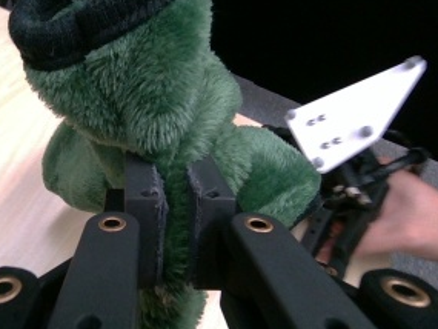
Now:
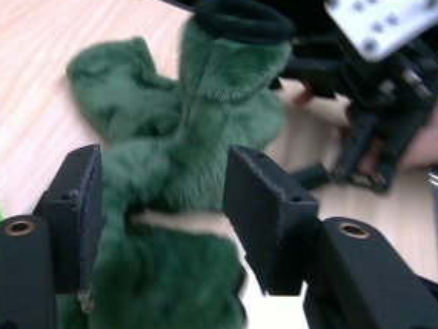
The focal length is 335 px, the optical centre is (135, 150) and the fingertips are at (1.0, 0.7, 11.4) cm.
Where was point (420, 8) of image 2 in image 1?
[357, 135]
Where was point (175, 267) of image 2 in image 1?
out of view
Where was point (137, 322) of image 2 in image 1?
out of view
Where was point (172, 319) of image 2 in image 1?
out of view
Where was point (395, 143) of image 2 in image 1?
[345, 243]
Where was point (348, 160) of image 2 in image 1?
[310, 246]
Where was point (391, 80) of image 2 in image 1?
[341, 186]
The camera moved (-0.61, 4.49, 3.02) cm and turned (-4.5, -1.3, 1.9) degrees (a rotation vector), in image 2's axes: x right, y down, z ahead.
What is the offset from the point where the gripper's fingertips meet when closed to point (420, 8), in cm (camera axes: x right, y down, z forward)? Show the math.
Match in image 1: (357, 135)
Lens distortion: small
With the camera's turn undone = (357, 135) rotated by (4.5, 1.3, -1.9) degrees = (369, 100)
Disparity in y = 100 - 8 = 92 px
Pixels from centre = 100 - 150 = -50 px
Depth = (focal length × move down - pixels from centre × move ahead) / disparity = (335 × 4.49 - (-50) × 3.02) / 92 = (1504.15 - (-151)) / 92 = 1655.15 / 92 = 18.0 cm
Right of the camera ≈ 15.5 cm
Down from the camera ≈ -7.7 cm
From the fingertips = (right, down, depth) - fingertips = (15.5, -7.7, 18.0) - (1.0, 0.7, 11.4) = (14.5, -8.4, 6.6) cm
Would the fingertips close on that exact spot? no
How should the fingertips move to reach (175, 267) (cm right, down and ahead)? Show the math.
Match in image 1: out of view, so can't triangulate
Estimated depth ≈ 17.7 cm
Right of the camera = (x - centre x) × depth / focal length = (175 - 135) × 17.7 / 335 = 2.1 cm
Down from the camera = (y - centre y) × depth / focal length = (267 - 150) × 17.7 / 335 = 6.2 cm
From the fingertips = (right, down, depth) - fingertips = (2.1, 6.2, 17.7) - (1.0, 0.7, 11.4) = (1.1, 5.5, 6.3) cm
Would the fingertips close on that exact spot? no
